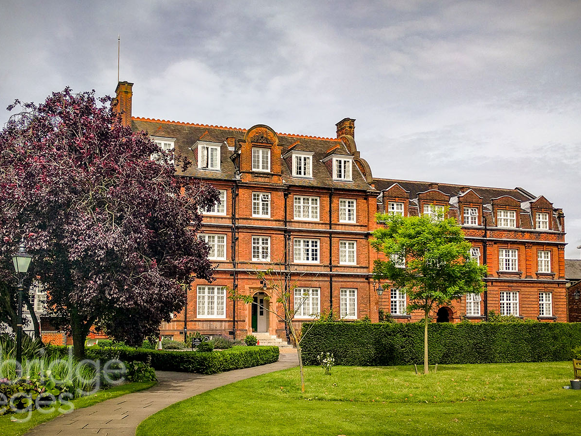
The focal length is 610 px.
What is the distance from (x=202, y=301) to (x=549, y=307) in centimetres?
2870

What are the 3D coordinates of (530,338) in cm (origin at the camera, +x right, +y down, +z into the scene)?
(1273, 641, 3267)

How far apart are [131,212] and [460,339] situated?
18956mm

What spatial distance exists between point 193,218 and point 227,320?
17.2 m

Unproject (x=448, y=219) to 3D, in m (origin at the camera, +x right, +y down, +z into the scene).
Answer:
(6.90, 0.07, 26.83)

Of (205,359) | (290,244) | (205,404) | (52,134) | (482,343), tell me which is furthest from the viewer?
(290,244)

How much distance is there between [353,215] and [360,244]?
7.04ft

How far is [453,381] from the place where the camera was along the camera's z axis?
856 inches

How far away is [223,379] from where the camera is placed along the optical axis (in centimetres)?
2313

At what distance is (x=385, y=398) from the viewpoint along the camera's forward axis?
1829 centimetres

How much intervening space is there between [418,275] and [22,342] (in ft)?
55.2

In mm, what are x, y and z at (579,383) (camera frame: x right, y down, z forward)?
(9751, 5601, 20815)

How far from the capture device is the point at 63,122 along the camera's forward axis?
67.2 feet

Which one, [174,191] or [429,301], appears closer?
[174,191]

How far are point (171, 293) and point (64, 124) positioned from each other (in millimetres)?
6772

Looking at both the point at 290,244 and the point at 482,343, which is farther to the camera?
the point at 290,244

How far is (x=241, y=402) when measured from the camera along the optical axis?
57.0ft

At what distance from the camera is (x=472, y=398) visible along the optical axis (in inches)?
730

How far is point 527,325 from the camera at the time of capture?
3301 cm

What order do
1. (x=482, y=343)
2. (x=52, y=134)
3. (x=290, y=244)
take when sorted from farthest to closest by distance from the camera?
1. (x=290, y=244)
2. (x=482, y=343)
3. (x=52, y=134)

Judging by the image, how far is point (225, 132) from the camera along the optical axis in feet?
145

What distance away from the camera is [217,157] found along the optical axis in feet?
134

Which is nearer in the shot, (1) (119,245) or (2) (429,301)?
(1) (119,245)
